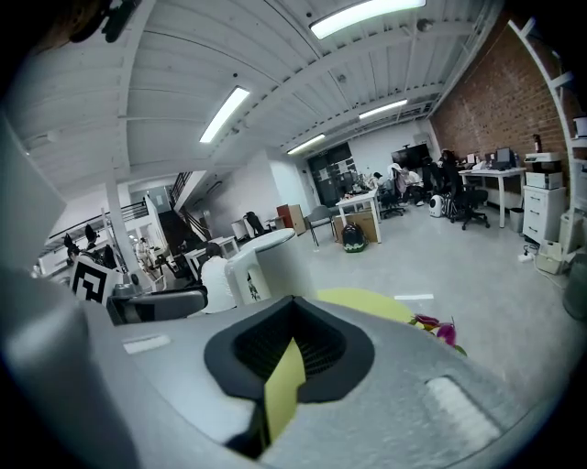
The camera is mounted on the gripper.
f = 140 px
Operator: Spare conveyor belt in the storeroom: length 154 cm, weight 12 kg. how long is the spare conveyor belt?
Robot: The spare conveyor belt is 154 cm long.
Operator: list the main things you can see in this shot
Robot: Desks, office chairs, people, ceiling lights, drawers, boxes, staircase, black-and-white marker
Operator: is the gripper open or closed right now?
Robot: Can't tell, the jaws aren't clearly visible
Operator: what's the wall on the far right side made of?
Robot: Brick
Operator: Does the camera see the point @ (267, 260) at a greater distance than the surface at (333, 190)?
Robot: No.
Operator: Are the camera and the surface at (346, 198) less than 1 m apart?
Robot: No.
